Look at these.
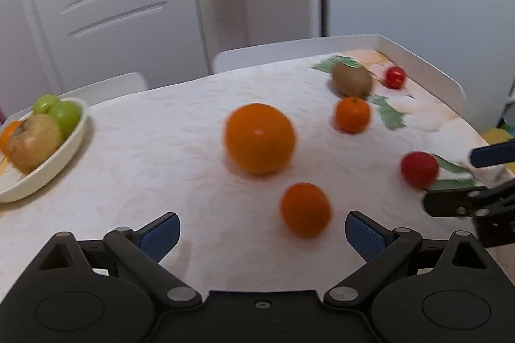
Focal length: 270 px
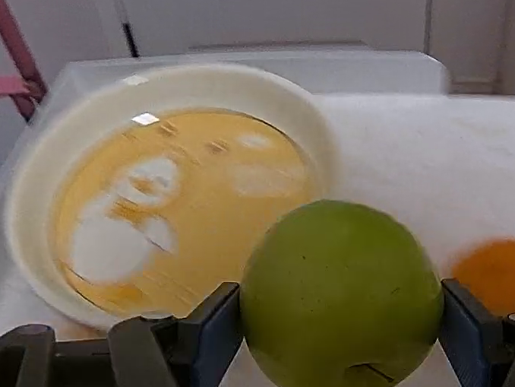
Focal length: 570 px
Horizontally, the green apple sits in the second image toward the right.
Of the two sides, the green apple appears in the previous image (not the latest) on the left.
